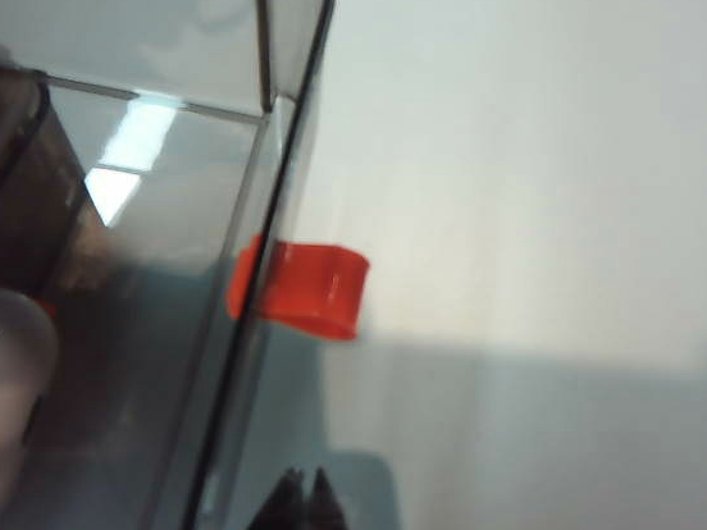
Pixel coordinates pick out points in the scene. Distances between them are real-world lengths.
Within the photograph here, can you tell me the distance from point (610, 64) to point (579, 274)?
4.28 inches

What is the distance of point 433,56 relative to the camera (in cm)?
24.3

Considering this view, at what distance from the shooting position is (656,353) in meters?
0.188

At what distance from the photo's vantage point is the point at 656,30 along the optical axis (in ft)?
0.867

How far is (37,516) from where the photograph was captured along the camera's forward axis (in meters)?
0.152

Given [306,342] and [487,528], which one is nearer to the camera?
[487,528]

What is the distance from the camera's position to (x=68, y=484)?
15.6 centimetres

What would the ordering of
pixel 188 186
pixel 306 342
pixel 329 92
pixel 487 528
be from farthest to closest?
pixel 329 92 > pixel 188 186 > pixel 306 342 > pixel 487 528

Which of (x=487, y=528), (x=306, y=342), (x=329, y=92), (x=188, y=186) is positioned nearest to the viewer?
(x=487, y=528)

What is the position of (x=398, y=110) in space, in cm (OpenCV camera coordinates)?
(1.8, -6.1, 22.7)

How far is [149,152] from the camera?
0.680 feet

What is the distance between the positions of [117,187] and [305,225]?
0.065 m

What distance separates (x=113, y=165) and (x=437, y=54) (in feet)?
0.448

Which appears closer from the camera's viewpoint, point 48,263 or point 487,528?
point 487,528

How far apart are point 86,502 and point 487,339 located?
123 mm

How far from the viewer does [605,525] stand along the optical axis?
163 mm

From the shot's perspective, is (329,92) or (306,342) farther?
(329,92)

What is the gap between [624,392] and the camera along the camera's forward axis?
0.182 meters

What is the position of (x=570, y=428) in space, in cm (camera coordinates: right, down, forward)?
(6.5, 4.9, 17.5)

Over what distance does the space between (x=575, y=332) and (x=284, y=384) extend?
0.313 ft

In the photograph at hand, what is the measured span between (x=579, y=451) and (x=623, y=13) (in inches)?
8.07

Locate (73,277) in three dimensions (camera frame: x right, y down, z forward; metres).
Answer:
(-0.087, 0.004, 0.182)

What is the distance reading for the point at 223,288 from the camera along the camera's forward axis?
0.186 meters
